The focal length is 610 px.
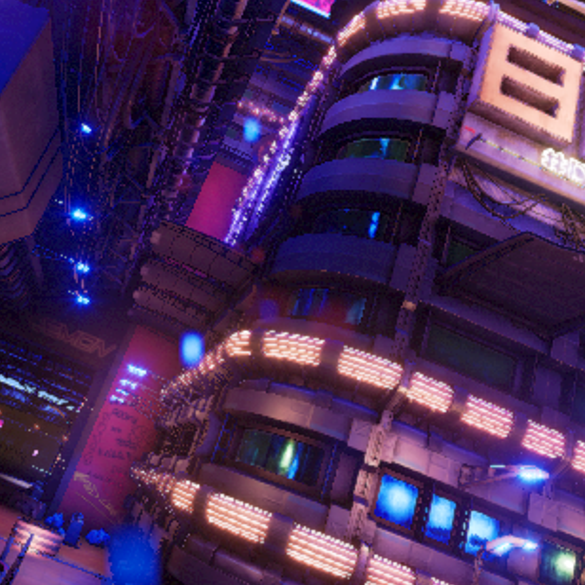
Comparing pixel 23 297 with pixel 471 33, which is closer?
pixel 471 33

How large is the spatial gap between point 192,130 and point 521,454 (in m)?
16.5

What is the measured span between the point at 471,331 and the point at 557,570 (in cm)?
686

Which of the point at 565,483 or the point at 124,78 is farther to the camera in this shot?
the point at 565,483

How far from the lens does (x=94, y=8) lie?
70.5ft

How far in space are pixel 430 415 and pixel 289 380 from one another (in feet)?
13.0

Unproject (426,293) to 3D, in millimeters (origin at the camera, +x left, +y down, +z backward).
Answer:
(-3886, -105, -18849)

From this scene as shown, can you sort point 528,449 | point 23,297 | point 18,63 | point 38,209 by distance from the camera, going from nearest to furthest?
point 18,63
point 528,449
point 38,209
point 23,297

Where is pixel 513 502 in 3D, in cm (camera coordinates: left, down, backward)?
(-593, 560, -1830)

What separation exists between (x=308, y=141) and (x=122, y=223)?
9234mm

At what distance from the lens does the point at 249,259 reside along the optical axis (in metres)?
22.5

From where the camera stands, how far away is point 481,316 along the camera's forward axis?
19.4 m

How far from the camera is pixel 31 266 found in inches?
1318

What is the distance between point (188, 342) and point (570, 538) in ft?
79.6

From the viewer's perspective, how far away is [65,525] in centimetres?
3561

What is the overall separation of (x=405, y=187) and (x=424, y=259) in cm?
253

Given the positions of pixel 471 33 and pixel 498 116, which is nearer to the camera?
pixel 498 116

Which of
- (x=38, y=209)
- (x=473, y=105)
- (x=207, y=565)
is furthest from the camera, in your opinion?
(x=38, y=209)

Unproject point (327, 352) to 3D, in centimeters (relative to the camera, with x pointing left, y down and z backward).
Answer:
(-86, 152, -1716)

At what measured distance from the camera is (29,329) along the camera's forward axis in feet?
128

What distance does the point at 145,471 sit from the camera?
92.5 feet

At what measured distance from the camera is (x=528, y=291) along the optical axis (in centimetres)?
1827

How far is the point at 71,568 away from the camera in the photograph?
2589cm
